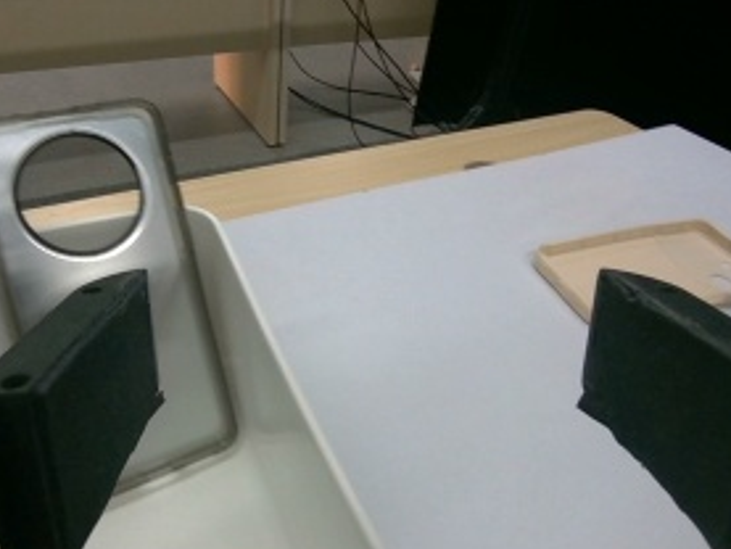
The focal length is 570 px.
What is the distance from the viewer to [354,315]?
359 millimetres

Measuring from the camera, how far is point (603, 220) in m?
0.479

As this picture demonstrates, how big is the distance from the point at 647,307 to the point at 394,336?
0.265 metres

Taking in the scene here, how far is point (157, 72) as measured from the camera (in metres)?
2.238

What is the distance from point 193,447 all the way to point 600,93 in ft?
4.341

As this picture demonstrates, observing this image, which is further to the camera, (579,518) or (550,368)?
(550,368)

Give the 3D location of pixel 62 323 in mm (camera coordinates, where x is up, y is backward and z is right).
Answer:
(-7, -77, -42)

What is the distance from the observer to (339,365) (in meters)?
0.327

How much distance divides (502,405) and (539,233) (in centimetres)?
18.0

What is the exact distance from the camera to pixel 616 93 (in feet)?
4.242

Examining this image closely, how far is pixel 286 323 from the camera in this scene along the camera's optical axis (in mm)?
346

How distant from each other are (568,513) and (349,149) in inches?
67.75

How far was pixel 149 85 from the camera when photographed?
2.147 meters

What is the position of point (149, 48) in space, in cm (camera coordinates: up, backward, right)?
(61.6, -150.8, -59.1)

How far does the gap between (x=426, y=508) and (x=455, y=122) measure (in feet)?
4.971

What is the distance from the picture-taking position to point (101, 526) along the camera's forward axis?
239 millimetres

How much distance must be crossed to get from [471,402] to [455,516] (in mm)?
68

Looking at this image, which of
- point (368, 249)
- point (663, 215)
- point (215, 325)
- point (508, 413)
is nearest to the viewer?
point (215, 325)

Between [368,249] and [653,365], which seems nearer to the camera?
[653,365]

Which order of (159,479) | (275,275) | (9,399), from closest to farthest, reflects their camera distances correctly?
1. (9,399)
2. (159,479)
3. (275,275)

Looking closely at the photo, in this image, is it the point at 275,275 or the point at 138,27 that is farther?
the point at 138,27

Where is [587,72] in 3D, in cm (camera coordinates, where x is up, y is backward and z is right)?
(46.8, -134.6, 50.9)

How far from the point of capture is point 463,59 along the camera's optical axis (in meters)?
1.536
